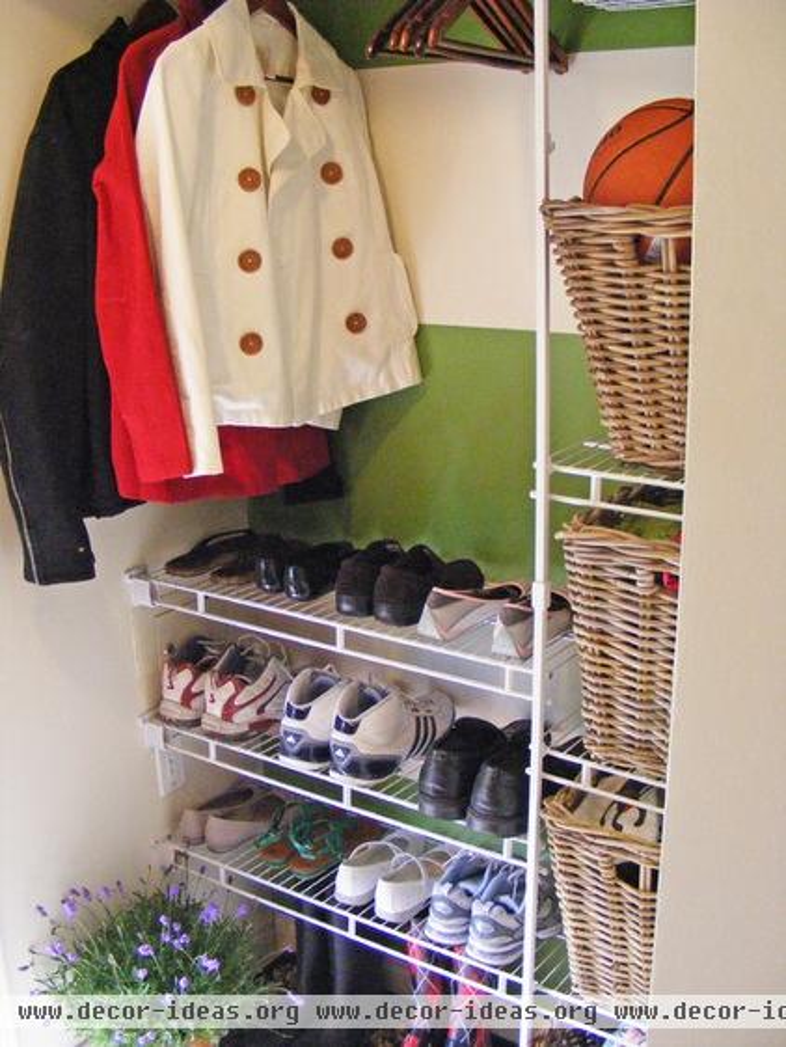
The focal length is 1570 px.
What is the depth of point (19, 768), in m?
2.723
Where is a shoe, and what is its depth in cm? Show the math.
Location: (384, 731)
Endpoints: (330, 753), (451, 701)
Apparent size = √((451 - 330)² + (753 - 701)²) = 132 px
True size ≈ 22.2 cm
Depth = focal length · true size / apparent size = 1570 · 22.2 / 132 = 264.0 cm
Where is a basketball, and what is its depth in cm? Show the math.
Location: (647, 161)
Endpoints: (641, 252), (673, 99)
Apparent size = √((673 - 641)² + (252 - 99)²) = 156 px
True size ≈ 21.3 cm
Depth = focal length · true size / apparent size = 1570 · 21.3 / 156 = 214.4 cm
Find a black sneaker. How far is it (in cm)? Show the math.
Location: (418, 584)
Endpoints: (375, 602), (472, 561)
Apparent size = √((472 - 375)² + (602 - 561)²) = 105 px
True size ≈ 17.3 cm
Depth = focal length · true size / apparent size = 1570 · 17.3 / 105 = 258.7 cm
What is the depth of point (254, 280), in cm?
250.9
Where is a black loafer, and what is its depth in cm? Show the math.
Location: (511, 785)
Endpoints: (483, 831), (546, 736)
Apparent size = √((546 - 483)² + (831 - 736)²) = 114 px
True size ≈ 18.1 cm
Depth = focal length · true size / apparent size = 1570 · 18.1 / 114 = 249.3 cm
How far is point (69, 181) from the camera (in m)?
2.504
